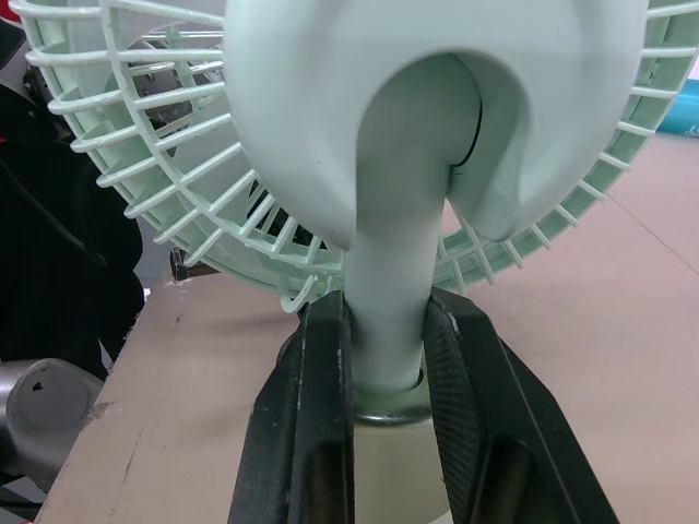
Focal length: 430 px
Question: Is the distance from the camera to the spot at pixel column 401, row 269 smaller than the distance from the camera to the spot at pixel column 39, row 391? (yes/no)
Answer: yes

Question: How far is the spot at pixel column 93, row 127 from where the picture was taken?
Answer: approx. 8.6 centimetres

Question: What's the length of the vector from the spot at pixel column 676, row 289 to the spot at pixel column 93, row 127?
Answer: approx. 31.8 centimetres

